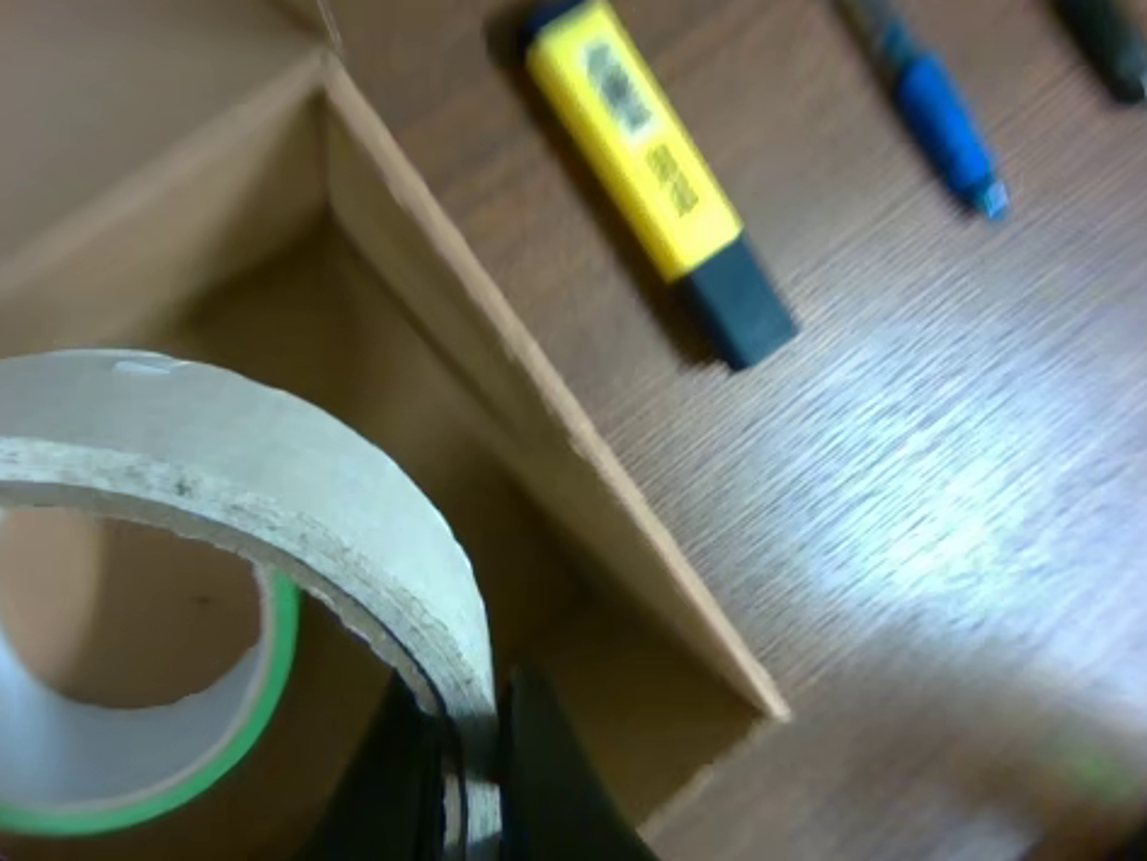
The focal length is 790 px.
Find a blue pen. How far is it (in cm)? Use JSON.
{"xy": [925, 95], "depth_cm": 24.0}
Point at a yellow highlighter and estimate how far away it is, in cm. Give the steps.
Location: (585, 61)
Edges: (617, 202), (698, 153)
Apparent size = √((698 - 617)² + (202 - 153)²) = 95 px
Physical size ≈ 2.6 cm
Depth = focal length × physical size / apparent size = 790 × 2.6 / 95 = 21.6 cm
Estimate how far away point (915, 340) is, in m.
0.252
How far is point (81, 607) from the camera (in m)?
0.210
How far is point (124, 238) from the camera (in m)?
0.131
